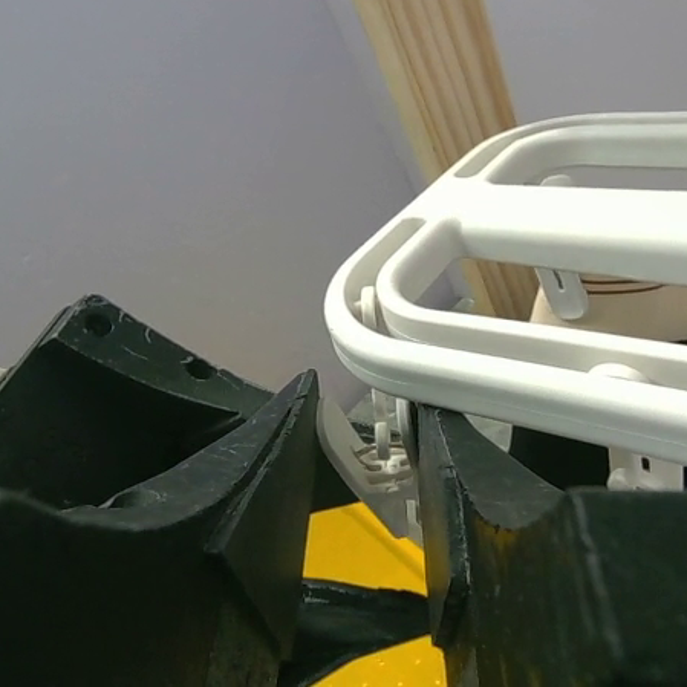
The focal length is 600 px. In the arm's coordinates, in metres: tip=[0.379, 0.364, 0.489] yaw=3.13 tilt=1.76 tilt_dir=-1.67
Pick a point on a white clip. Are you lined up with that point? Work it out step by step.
White clip: pixel (374, 452)
Where the gripper would land if lowered vertically: (367, 391)
Offset right in the picture: about -0.008 m
Offset up in the picture: about 0.000 m
Picture right, in the arm's axes = (cos(yaw), sin(yaw)) = (cos(3.13), sin(3.13)) = (-1.000, 0.012)
Picture up, in the arm's axes = (-sin(yaw), cos(yaw)) = (-0.012, -1.000)
Move = offset right * picture right + offset up * picture up = -0.008 * (-1.000, 0.012) + 0.000 * (-0.012, -1.000) = (0.008, 0.000) m
Target = tip + move = (0.379, 0.364) + (0.008, 0.000) = (0.387, 0.364) m
Distance to move = sqrt(0.008^2 + 0.000^2) = 0.008 m
Lined up (within 0.02 m)? 0.008 < 0.02, so yes
